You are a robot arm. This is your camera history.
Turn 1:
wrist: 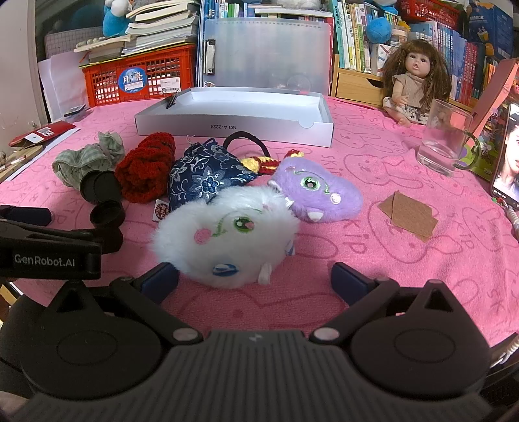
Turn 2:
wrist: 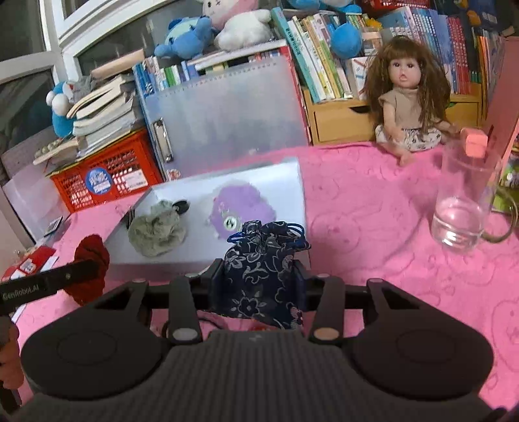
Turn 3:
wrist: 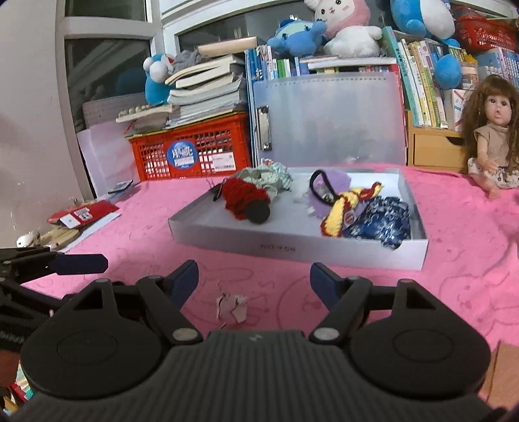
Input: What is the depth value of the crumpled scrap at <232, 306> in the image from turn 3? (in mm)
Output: I'd say 188 millimeters.
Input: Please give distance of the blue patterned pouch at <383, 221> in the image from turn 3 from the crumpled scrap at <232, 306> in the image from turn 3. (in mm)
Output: 169 millimeters or so.
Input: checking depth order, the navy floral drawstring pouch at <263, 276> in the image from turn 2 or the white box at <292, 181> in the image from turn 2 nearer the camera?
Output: the navy floral drawstring pouch
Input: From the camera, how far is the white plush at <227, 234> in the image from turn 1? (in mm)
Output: About 131 millimeters.
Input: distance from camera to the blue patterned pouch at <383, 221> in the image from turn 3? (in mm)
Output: About 225 millimeters from the camera.
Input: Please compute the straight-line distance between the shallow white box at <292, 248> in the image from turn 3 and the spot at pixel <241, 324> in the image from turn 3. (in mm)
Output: Looks like 89 millimeters.
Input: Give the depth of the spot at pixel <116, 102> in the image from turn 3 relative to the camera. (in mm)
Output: Somewhere near 599 millimeters.
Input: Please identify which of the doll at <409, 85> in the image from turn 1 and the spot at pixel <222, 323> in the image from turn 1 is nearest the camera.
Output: The spot at pixel <222, 323> in the image from turn 1 is in front.
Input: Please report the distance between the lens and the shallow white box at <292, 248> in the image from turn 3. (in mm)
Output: Depth: 229 millimeters.
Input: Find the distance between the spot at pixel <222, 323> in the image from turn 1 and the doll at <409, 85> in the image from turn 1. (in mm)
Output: My estimate is 608 millimeters.
